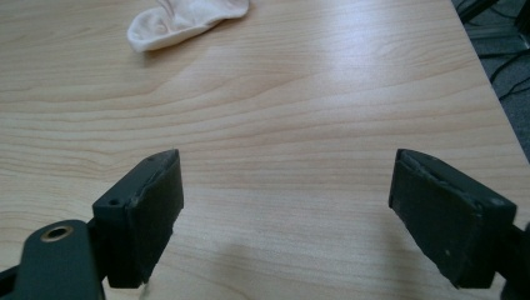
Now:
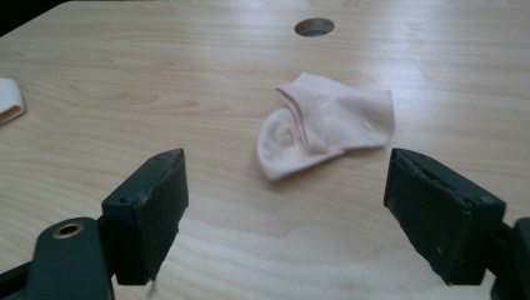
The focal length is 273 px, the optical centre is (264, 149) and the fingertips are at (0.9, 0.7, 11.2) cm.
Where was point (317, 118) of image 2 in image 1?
[184, 5]
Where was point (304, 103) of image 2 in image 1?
out of view
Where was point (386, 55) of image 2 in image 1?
out of view
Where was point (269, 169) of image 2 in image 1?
[137, 43]
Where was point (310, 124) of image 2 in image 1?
[178, 11]
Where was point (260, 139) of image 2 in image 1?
[131, 27]
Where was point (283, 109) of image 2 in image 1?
[158, 7]
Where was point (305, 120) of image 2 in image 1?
[175, 10]
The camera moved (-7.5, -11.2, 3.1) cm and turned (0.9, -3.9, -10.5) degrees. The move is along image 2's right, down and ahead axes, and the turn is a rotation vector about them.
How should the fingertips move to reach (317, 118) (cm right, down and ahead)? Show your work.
In image 1: (184, 5)
Lens distortion: small
Without the rotation = (184, 5) rotated by (-0.9, 3.9, 10.5) degrees = (231, 2)
Shift in y = 2 - 118 = -116 px
Pixels from centre = 2 - 149 = -147 px
Depth = (focal length × move down - pixels from centre × move ahead) / shift = (273 × (-11.2) - (-147) × 3.1) / (-116) = (-3057.6 - (-455.7)) / (-116) = -2601.9 / (-116) = 22.4 cm
Right of the camera = (x - centre x) × depth / focal length = (317 - 264) × 22.4 / 273 = 4.3 cm
Down from the camera = (y - centre y) × depth / focal length = (118 - 149) × 22.4 / 273 = -2.5 cm
Offset = (right, down, depth) - fingertips = (4.3, -2.5, 22.4) - (0.9, 0.7, 11.2) = (3.4, -3.2, 11.2) cm
Between the fingers? no
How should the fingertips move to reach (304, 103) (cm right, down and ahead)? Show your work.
In image 1: out of view, so can't triangulate
Estimated depth ≈ 22.5 cm
Right of the camera = (x - centre x) × depth / focal length = (304 - 264) × 22.5 / 273 = 3.3 cm
Down from the camera = (y - centre y) × depth / focal length = (103 - 149) × 22.5 / 273 = -3.8 cm
Offset = (right, down, depth) - fingertips = (3.3, -3.8, 22.5) - (0.9, 0.7, 11.2) = (2.4, -4.5, 11.3) cm
Between the fingers? no
